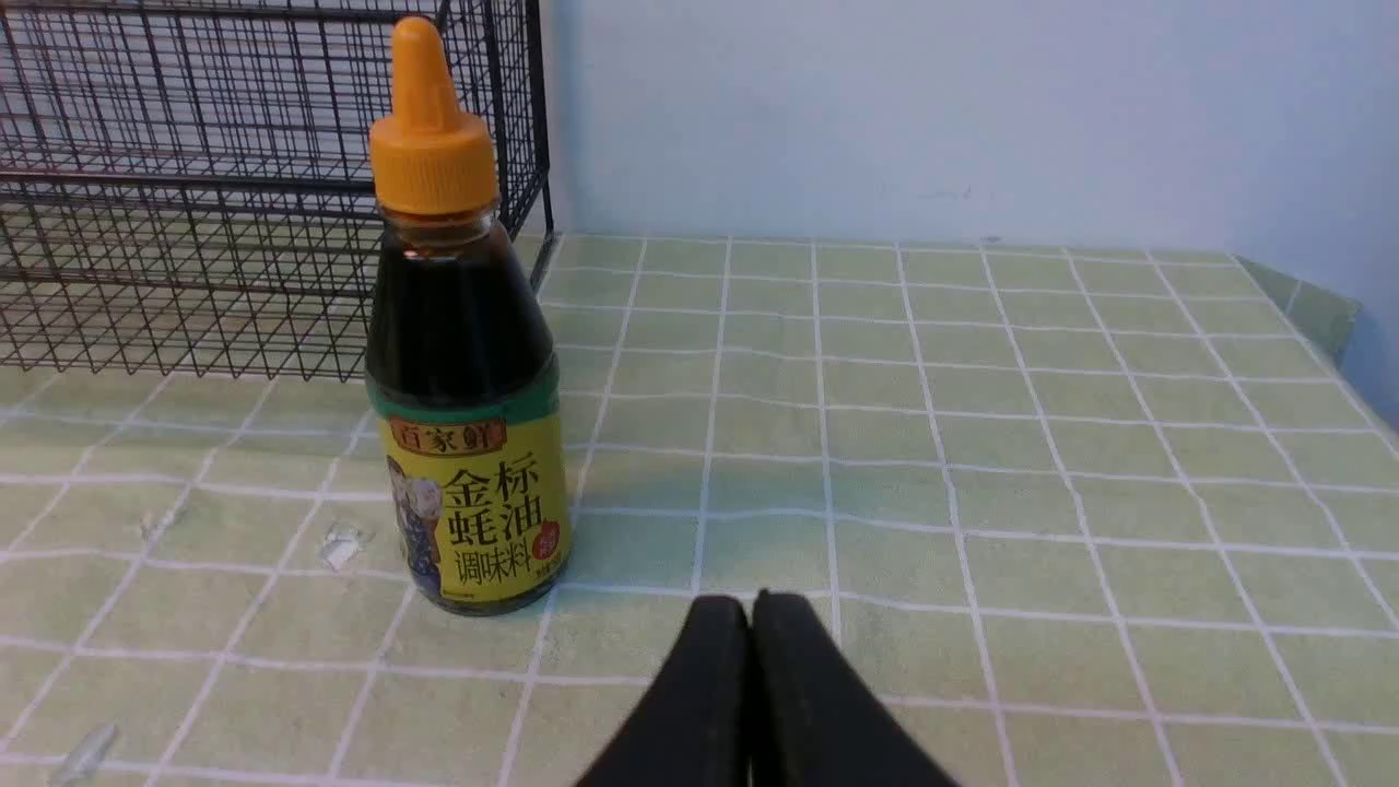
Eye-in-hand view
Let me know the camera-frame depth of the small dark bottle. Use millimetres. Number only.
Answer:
269
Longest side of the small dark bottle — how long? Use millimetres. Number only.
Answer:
166
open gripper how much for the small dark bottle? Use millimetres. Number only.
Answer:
45
